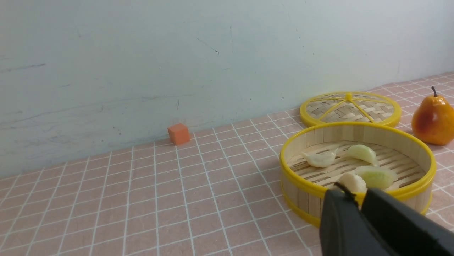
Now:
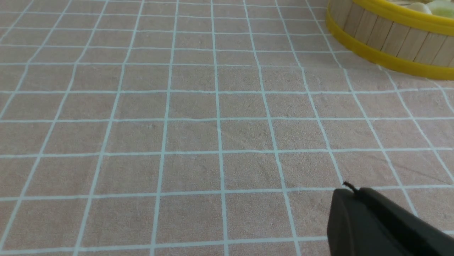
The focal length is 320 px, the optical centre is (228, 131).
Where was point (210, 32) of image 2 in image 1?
[188, 237]
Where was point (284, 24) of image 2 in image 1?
[250, 209]
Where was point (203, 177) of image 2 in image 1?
out of view
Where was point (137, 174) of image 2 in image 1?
out of view
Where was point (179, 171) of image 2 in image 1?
out of view
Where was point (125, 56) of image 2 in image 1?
out of view
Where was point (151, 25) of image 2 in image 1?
[137, 244]
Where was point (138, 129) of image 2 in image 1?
out of view
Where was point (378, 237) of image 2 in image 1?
on the gripper
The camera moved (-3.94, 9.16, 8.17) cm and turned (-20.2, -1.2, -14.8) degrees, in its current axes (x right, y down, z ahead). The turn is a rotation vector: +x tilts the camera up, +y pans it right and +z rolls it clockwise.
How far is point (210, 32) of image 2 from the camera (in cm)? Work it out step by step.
Same point in image 1: (188, 237)
Lens distortion: small
With the camera's turn undone = (188, 237) rotated by (20.2, 1.2, 14.8) degrees = (186, 110)
Parallax in y = 110 - 32 = 78 px
Pixels from centre = 110 - 131 = -21 px
Depth = (focal length * move down - pixels from centre * move ahead) / parallax = (320 * 9.16 - (-21) * 8.17) / 78 = (2931.2 - (-171.57)) / 78 = 3102.77 / 78 = 39.8 cm
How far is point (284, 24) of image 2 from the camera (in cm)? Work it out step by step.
Same point in image 1: (250, 209)
Lens distortion: small
With the camera's turn undone = (250, 209) rotated by (20.2, 1.2, 14.8) degrees = (250, 100)
Parallax in y = 100 - 24 = 76 px
Pixels from centre = 100 - 131 = -31 px
Depth = (focal length * move down - pixels from centre * move ahead) / parallax = (320 * 9.16 - (-31) * 8.17) / 76 = (2931.2 - (-253.27)) / 76 = 3184.47 / 76 = 41.9 cm
